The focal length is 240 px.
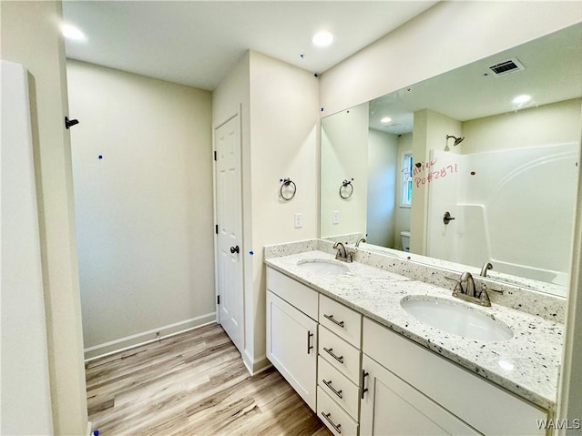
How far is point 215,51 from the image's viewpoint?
5.73ft

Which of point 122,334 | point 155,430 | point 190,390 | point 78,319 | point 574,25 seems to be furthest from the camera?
point 122,334

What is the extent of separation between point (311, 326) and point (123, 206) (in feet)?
6.29

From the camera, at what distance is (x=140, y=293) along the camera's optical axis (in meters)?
2.23

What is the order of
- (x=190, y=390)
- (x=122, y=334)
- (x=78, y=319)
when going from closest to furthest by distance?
1. (x=78, y=319)
2. (x=190, y=390)
3. (x=122, y=334)

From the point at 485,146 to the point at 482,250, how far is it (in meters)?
0.55

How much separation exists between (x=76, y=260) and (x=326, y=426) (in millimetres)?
1686

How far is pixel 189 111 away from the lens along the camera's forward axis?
7.76ft

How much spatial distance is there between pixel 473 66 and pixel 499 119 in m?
0.30

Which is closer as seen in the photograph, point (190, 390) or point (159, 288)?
point (190, 390)

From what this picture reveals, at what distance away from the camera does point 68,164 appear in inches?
45.6

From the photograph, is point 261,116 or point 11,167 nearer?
point 11,167

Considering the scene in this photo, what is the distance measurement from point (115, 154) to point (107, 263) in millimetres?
956

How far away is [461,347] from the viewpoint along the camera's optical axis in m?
0.81

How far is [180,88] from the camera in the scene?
2.30m

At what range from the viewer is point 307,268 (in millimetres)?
1886

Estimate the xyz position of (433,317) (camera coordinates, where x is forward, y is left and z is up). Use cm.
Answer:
(121, -73, -51)

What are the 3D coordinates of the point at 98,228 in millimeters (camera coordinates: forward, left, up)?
(2025, 1644, -86)

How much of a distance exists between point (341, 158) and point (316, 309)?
128cm

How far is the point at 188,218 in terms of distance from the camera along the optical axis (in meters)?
2.44

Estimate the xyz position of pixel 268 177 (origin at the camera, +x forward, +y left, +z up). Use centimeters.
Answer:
(185, 18, 32)

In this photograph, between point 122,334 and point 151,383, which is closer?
point 151,383

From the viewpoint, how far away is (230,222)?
85.8 inches
